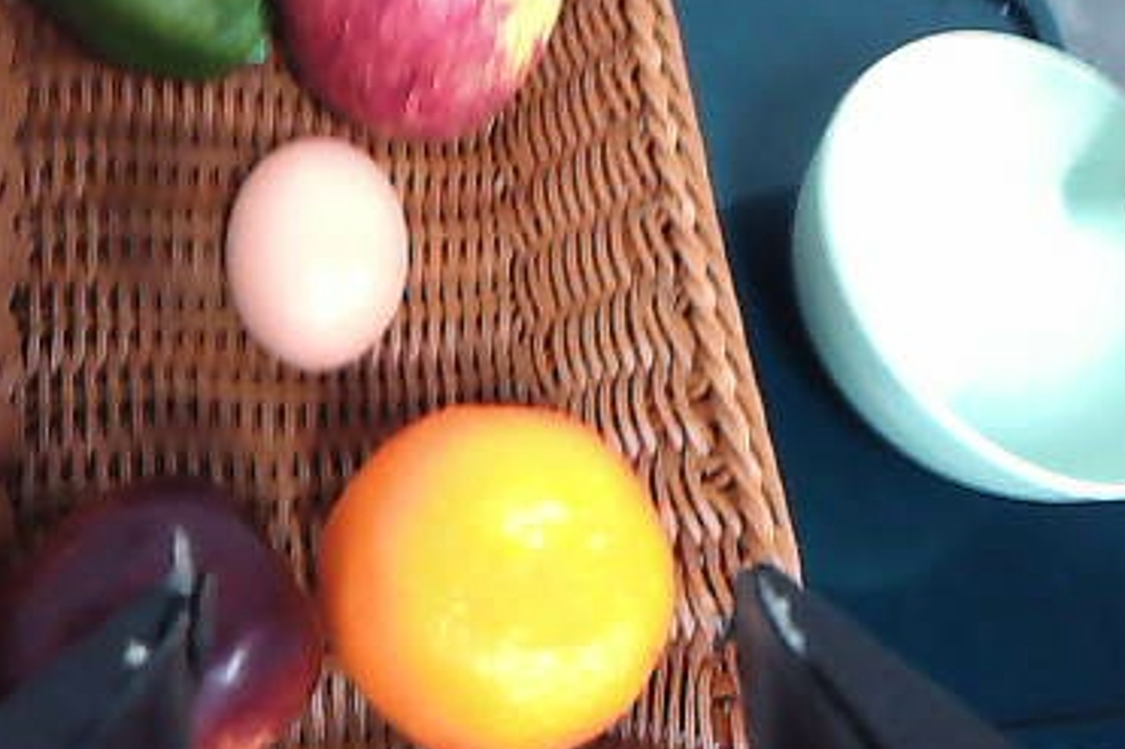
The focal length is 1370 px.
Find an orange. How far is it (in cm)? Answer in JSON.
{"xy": [495, 568], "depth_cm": 27.9}
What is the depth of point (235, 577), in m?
0.263
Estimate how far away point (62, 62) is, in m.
0.358
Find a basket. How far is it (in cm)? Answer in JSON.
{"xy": [43, 350], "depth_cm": 33.0}
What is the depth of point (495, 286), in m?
0.376
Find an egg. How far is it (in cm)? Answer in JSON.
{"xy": [313, 250], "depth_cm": 31.9}
